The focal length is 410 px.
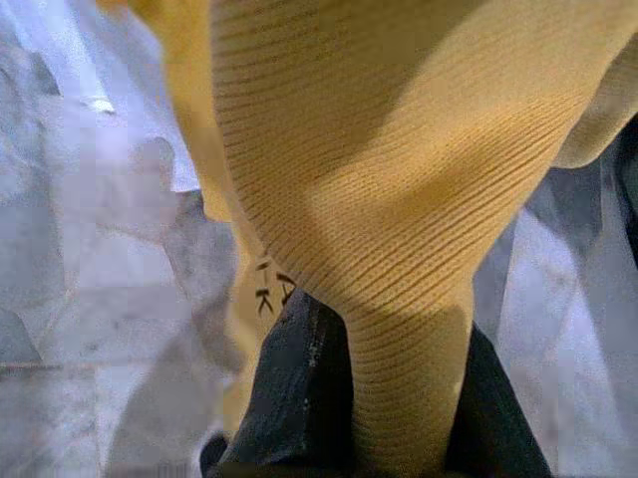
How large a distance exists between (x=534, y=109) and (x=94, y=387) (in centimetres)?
72.1

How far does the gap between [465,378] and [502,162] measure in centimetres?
3.5

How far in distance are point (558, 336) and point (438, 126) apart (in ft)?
2.837

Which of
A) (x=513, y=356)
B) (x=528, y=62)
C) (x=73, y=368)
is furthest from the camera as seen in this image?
(x=513, y=356)

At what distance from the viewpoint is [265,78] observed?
0.184ft

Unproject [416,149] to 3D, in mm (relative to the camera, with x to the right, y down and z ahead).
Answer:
(15, -13, 61)

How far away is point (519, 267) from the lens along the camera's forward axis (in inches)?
31.33

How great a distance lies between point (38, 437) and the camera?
0.588 m

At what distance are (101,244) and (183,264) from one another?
0.464 feet

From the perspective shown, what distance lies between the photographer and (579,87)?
65 millimetres

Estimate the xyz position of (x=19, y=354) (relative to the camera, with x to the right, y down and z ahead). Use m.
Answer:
(-0.456, 0.183, 0.615)

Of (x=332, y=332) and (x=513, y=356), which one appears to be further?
(x=513, y=356)

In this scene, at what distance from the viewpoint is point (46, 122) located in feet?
2.421

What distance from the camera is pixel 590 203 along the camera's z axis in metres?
0.845

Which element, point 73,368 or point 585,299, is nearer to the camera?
point 73,368

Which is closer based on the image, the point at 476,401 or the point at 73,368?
the point at 476,401

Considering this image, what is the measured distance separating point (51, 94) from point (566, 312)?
107.3cm

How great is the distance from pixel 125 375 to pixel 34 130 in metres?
0.471

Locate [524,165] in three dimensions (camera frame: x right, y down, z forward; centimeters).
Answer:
(3.3, -1.1, 6.5)

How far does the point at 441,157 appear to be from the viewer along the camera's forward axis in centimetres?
6.2

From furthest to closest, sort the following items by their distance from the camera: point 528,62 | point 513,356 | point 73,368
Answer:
point 513,356, point 73,368, point 528,62

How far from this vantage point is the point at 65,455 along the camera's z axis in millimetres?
588

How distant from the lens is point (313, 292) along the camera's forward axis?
0.201ft
